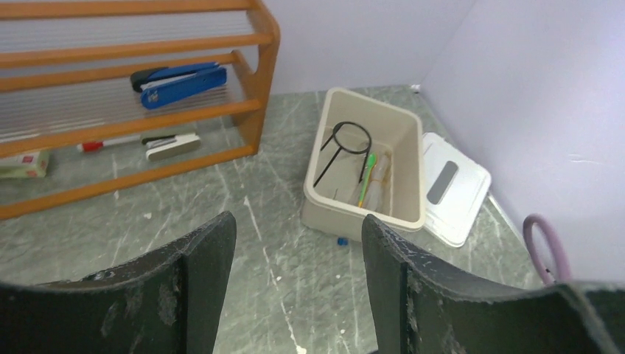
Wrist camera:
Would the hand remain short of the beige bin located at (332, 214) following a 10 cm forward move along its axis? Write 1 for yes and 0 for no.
1
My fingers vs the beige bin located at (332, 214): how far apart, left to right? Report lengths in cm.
I'd say 4.0 cm right.
